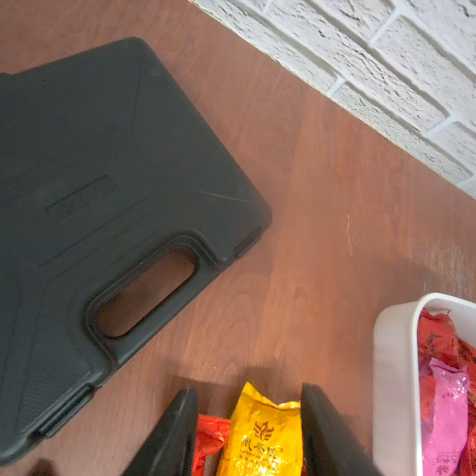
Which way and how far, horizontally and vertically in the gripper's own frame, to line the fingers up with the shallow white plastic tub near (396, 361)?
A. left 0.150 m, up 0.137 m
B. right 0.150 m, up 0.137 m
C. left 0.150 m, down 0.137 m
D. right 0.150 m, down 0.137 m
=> D
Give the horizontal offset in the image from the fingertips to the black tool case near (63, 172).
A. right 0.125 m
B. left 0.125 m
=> B
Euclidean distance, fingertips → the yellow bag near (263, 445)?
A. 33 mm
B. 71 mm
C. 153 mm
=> C
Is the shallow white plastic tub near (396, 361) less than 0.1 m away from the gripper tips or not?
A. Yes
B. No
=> B
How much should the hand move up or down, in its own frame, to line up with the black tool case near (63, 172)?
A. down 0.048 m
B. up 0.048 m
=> B
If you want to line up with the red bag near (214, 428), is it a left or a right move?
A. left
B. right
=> A
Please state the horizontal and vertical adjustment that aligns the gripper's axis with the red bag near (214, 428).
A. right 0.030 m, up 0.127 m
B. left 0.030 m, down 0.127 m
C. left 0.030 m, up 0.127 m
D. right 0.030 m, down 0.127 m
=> B
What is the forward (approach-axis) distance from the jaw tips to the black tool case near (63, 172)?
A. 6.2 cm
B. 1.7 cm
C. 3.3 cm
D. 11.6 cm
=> D
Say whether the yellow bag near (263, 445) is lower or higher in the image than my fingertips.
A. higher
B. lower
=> B
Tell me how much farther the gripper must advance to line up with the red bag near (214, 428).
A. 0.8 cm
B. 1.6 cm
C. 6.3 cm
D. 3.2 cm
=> C
